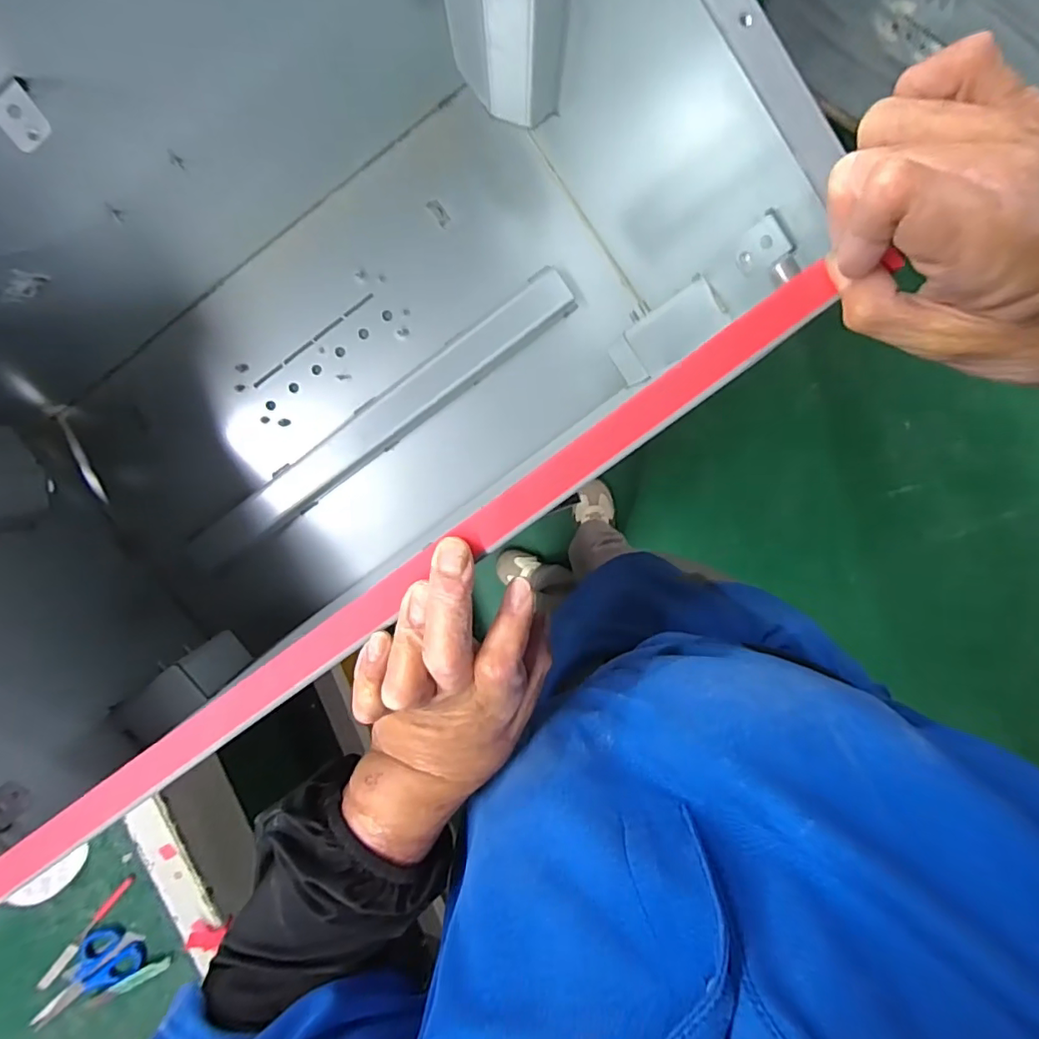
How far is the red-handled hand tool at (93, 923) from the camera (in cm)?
60.9
